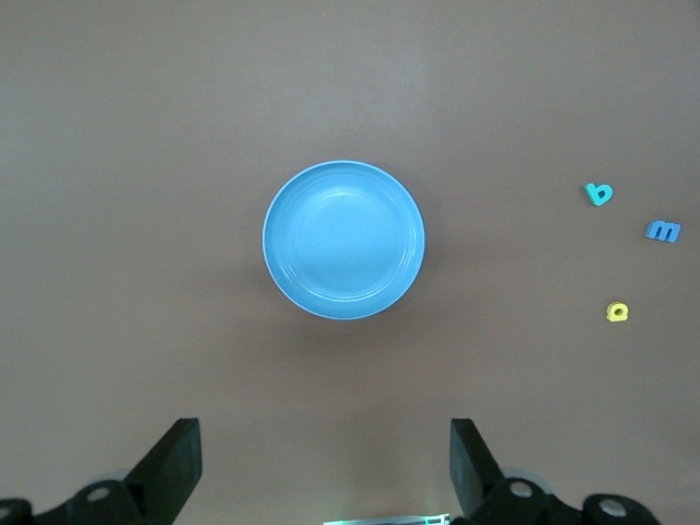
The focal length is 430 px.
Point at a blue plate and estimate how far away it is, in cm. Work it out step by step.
Location: (343, 235)
Edge pixels: (263, 240), (423, 240)
Apparent size = 423 − 263 = 160 px
True size ≈ 19.6 cm
Depth = focal length × true size / apparent size = 430 × 19.6 / 160 = 52.7 cm
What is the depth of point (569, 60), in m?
0.492
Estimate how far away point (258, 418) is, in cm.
59.9
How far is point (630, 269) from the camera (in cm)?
55.1
